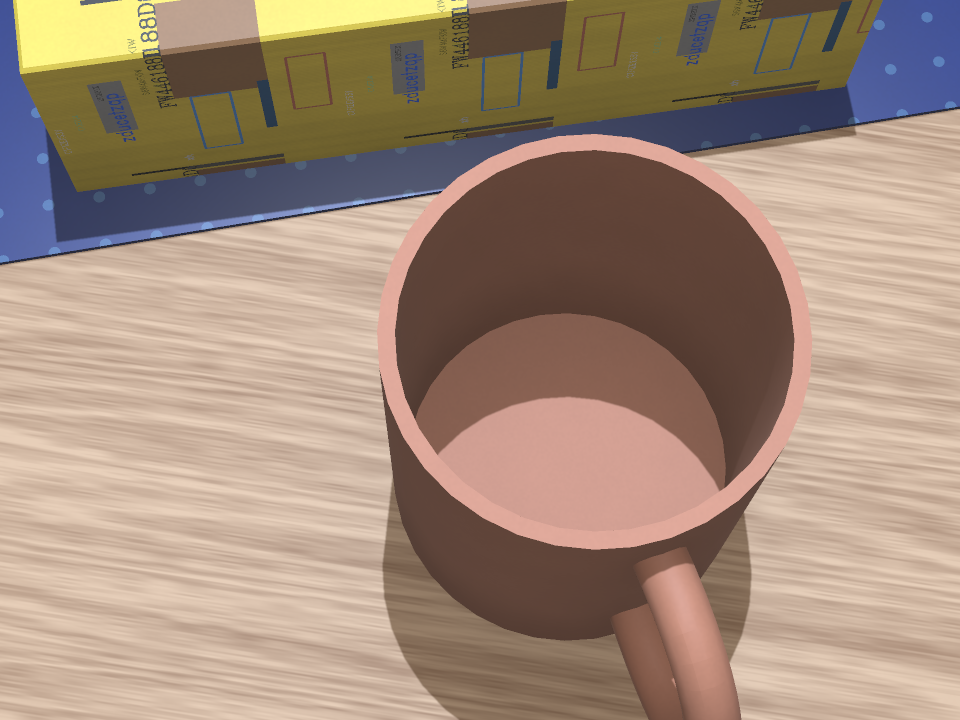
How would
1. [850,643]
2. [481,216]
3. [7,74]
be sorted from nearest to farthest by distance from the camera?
[481,216], [850,643], [7,74]

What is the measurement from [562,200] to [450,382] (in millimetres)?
72

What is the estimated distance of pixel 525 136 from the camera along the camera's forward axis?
450mm

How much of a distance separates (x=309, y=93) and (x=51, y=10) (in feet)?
0.18

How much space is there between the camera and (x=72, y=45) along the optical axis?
0.39 m

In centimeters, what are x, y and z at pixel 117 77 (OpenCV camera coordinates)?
(-7.1, -5.5, 39.4)

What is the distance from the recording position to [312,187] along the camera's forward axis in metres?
0.45

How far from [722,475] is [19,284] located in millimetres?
157

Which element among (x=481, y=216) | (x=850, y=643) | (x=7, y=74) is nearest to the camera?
(x=481, y=216)

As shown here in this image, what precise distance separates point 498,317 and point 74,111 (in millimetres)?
97

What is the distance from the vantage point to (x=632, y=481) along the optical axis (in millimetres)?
425

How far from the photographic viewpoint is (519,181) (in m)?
0.36

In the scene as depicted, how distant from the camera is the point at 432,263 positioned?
36.1 centimetres

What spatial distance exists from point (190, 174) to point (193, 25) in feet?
0.20

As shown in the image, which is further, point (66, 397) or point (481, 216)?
point (66, 397)

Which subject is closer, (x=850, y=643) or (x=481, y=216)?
(x=481, y=216)

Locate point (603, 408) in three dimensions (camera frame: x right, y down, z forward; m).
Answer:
(0.026, 0.010, 0.430)

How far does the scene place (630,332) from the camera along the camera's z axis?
0.43 meters

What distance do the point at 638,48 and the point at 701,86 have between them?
0.03 meters

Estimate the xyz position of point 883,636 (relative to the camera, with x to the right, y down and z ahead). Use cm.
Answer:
(8.4, 5.7, 42.0)

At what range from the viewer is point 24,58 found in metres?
0.39

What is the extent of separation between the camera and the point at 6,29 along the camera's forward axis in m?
0.46
